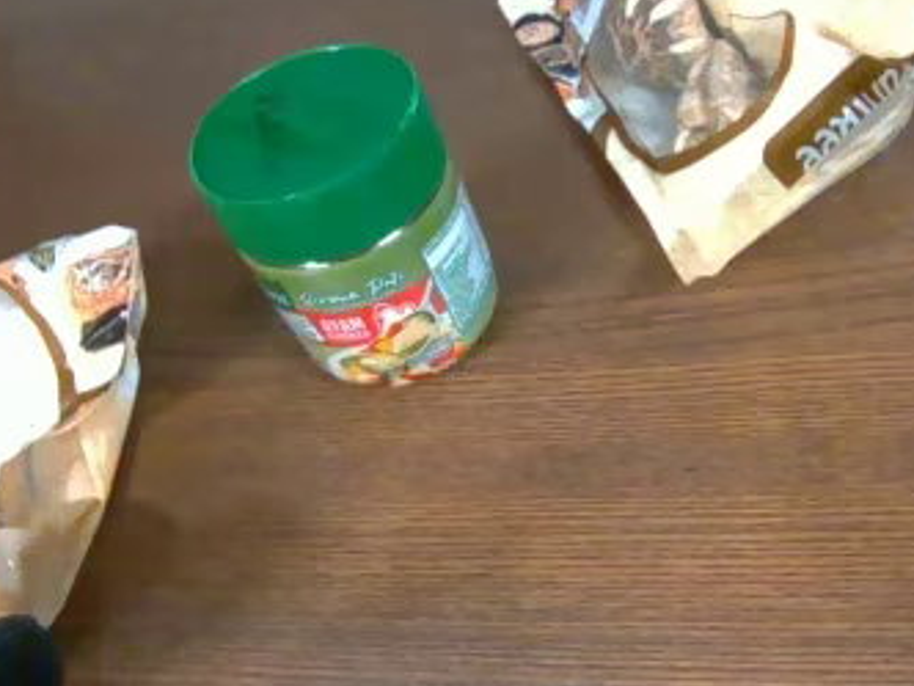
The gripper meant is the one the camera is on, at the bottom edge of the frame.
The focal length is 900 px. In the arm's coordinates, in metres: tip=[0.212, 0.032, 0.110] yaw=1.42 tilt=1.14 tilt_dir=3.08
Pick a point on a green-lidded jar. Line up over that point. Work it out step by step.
Green-lidded jar: pixel (320, 166)
Where the gripper would land: below the picture
Gap right in the picture ≈ -0.076 m
Gap up in the picture ≈ 0.145 m
Picture right, in the arm's axes = (cos(yaw), sin(yaw)) = (cos(1.42), sin(1.42)) = (0.150, 0.989)
Picture up, in the arm's axes = (-sin(yaw), cos(yaw)) = (-0.989, 0.150)
Move = gap right × picture right + gap up × picture up = -0.076 × (0.150, 0.989) + 0.145 × (-0.989, 0.150) = (-0.155, -0.053) m
New position = tip + move = (0.212, 0.032) + (-0.155, -0.053) = (0.057, -0.021) m
Distance to move = √((-0.155)² + (-0.053)²) = 0.164 m
Lined up already (within 0.02 m)? 0.164 ≥ 0.02, so no
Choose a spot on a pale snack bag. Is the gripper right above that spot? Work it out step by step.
Pale snack bag: pixel (736, 73)
Where the gripper would land: below the picture
Gap right in the picture ≈ 0.035 m
Gap up in the picture ≈ 0.222 m
Picture right, in the arm's axes = (cos(yaw), sin(yaw)) = (cos(1.42), sin(1.42)) = (0.150, 0.989)
Picture up, in the arm's axes = (-sin(yaw), cos(yaw)) = (-0.989, 0.150)
Move = gap right × picture right + gap up × picture up = 0.035 × (0.150, 0.989) + 0.222 × (-0.989, 0.150) = (-0.214, 0.068) m
New position = tip + move = (0.212, 0.032) + (-0.214, 0.068) = (-0.002, 0.100) m
Distance to move = √((-0.214)² + 0.068²) = 0.225 m
Lined up (within 0.02 m)? 0.225 ≥ 0.02, so no
